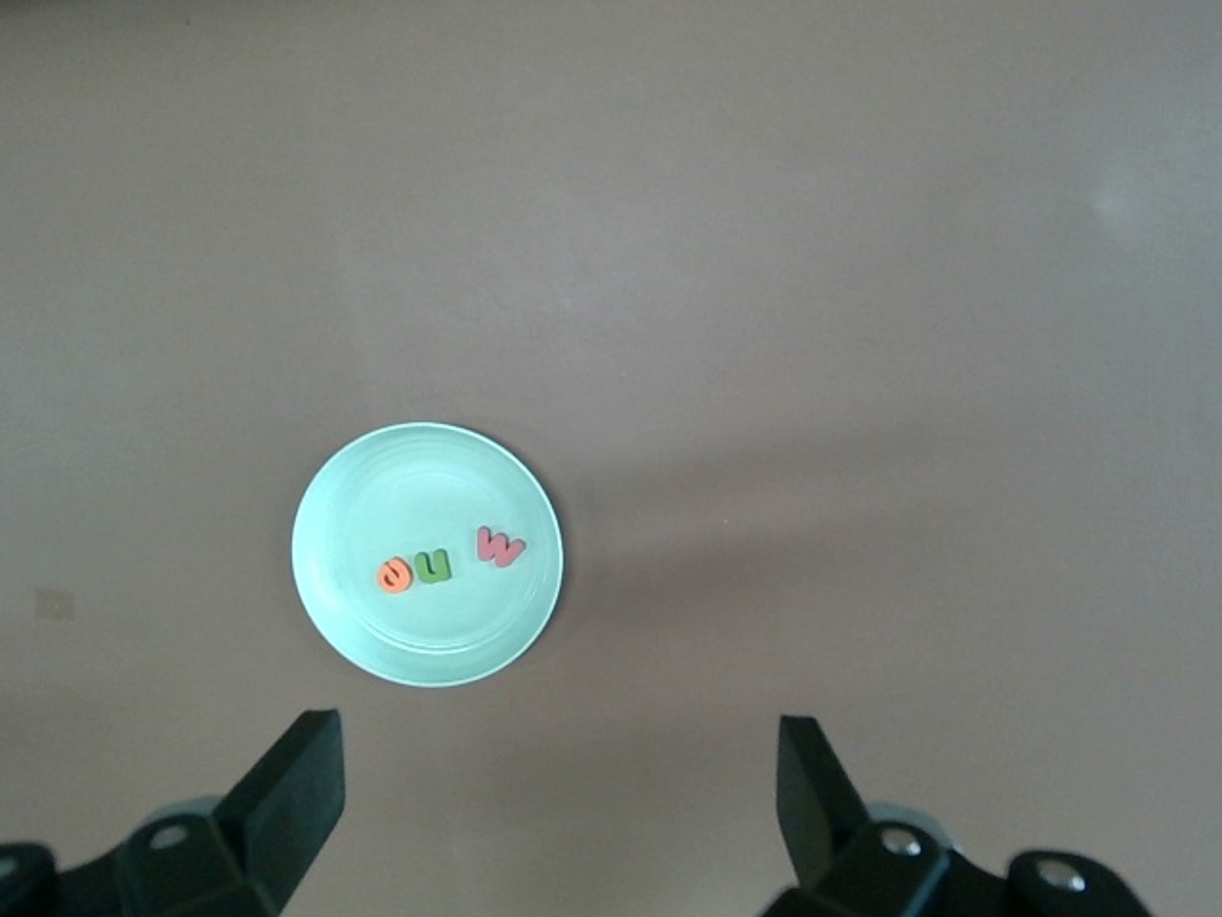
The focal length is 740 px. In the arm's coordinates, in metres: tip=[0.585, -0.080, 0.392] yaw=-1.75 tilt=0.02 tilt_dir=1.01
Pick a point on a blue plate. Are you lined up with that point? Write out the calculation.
Blue plate: pixel (426, 533)
Spot straight below the gripper: (608, 485)
Gap right in the picture ≈ -0.138 m
Gap up in the picture ≈ -0.036 m
Picture right, in the arm's axes = (cos(yaw), sin(yaw)) = (cos(-1.75), sin(-1.75)) = (-0.178, -0.984)
Picture up, in the arm's axes = (-sin(yaw), cos(yaw)) = (0.984, -0.178)
Move = gap right * picture right + gap up * picture up = -0.138 * (-0.178, -0.984) + (-0.036) * (0.984, -0.178) = (-0.011, 0.142) m
New position = tip + move = (0.585, -0.080) + (-0.011, 0.142) = (0.574, 0.062) m
Length of the move = sqrt((-0.011)^2 + 0.142^2) = 0.142 m
Lined up (within 0.02 m)? 0.142 >= 0.02, so no
